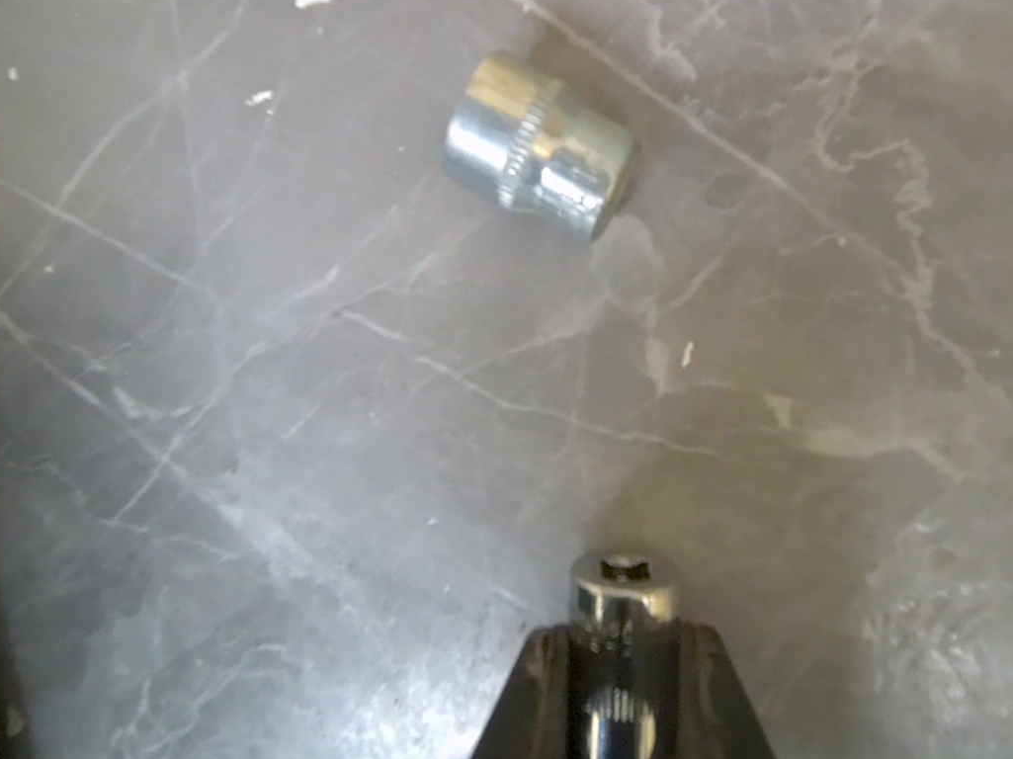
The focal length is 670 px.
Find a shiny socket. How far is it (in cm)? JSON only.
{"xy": [533, 149], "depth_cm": 8.8}
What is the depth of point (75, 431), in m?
0.117
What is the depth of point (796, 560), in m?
0.100
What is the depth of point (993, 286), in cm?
9.5
